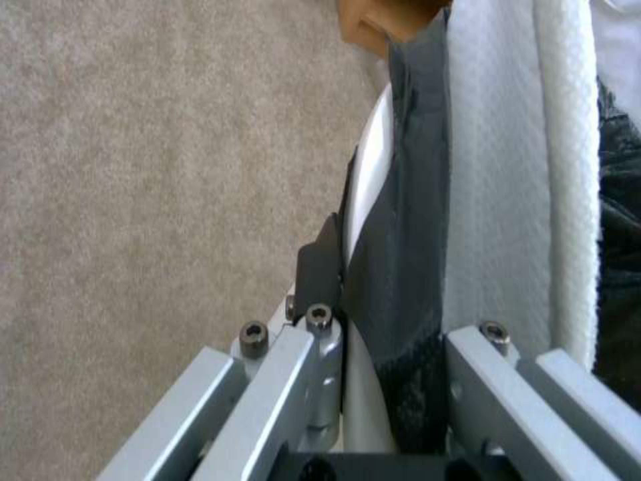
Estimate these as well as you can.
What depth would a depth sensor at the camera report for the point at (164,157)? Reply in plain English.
Somewhere near 47.1 centimeters.
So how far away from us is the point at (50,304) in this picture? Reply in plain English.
Looks like 34.8 centimeters.
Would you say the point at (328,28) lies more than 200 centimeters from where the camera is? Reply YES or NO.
NO
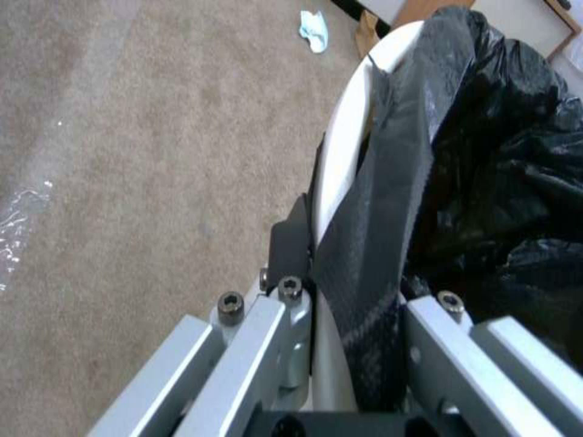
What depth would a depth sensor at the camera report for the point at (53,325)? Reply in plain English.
Somewhere near 37.5 centimeters.
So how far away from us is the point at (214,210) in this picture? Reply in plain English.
Looks like 55.6 centimeters.
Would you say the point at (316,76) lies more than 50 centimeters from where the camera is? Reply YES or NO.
YES
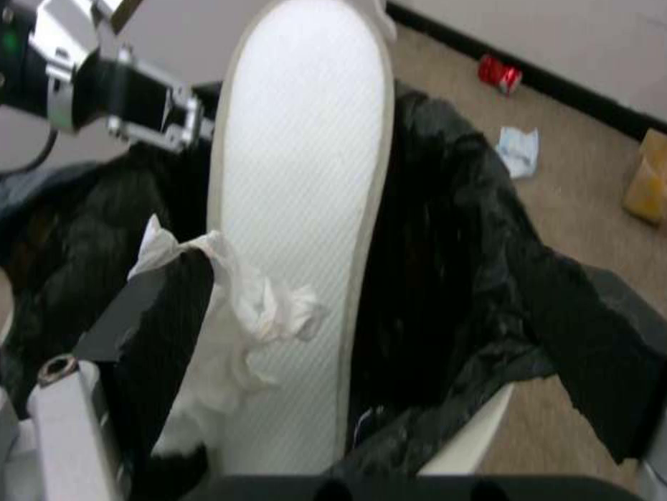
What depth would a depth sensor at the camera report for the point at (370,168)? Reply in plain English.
Somewhere near 20.5 centimeters.
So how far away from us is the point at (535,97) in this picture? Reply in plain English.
Looks like 97.5 centimeters.
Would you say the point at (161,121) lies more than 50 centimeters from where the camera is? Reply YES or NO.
NO
